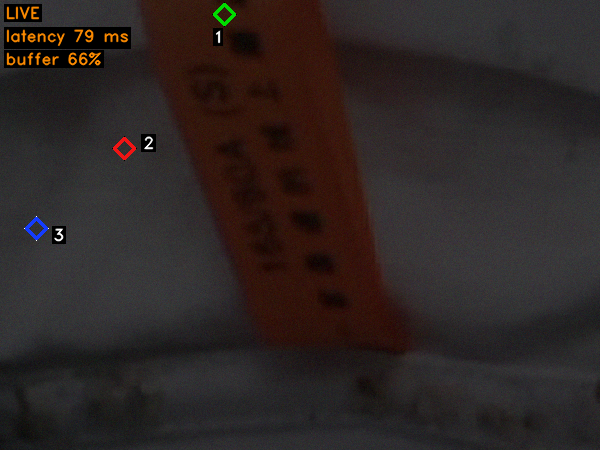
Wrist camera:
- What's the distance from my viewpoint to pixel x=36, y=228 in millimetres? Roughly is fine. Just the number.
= 112
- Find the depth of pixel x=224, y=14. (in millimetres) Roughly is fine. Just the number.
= 85
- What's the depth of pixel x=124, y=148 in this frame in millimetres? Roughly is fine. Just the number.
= 109
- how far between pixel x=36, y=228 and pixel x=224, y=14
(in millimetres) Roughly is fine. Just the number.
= 37
